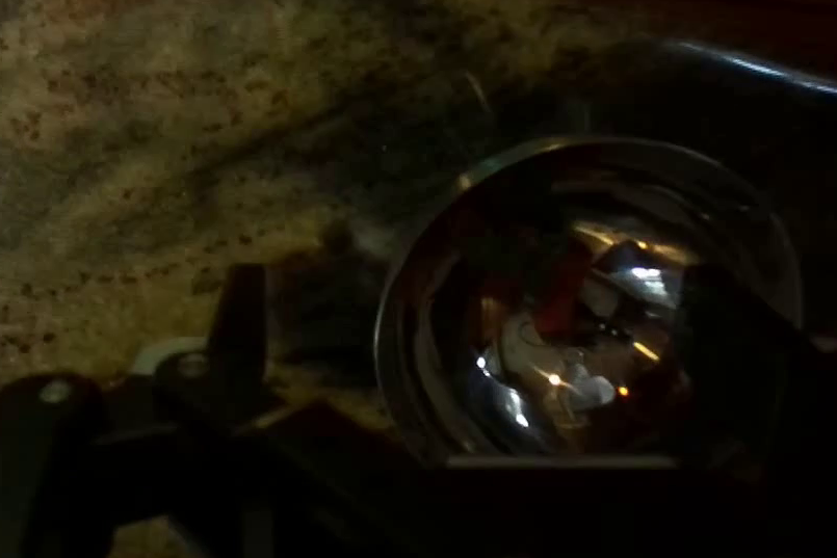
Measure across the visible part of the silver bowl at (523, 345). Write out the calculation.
True span ≈ 12.2 cm
Opposite edges: (381, 306), (799, 285)
Span in pixels = √((799 - 381)² + (306 - 285)²) = 419 px
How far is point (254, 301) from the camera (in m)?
0.140
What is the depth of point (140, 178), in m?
0.261
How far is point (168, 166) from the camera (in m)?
0.260
